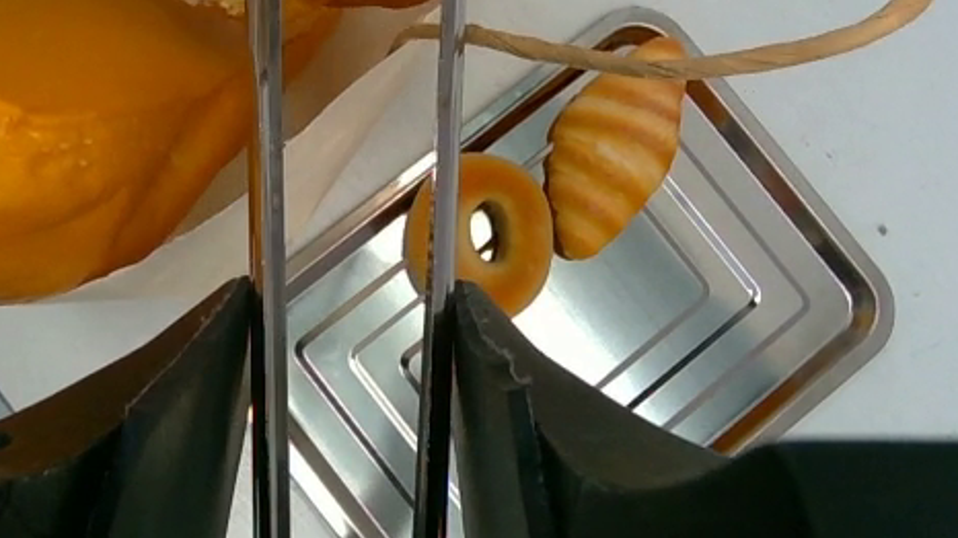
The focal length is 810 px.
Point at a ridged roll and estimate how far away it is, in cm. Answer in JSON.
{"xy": [615, 144], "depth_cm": 44.9}
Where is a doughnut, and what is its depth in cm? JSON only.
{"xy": [480, 235], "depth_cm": 45.9}
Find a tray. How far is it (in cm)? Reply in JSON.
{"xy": [734, 337], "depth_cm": 48.4}
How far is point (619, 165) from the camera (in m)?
0.45
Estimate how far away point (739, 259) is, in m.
0.49
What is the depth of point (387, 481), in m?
0.47
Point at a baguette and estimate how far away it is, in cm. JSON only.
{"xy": [35, 142], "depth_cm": 17.7}
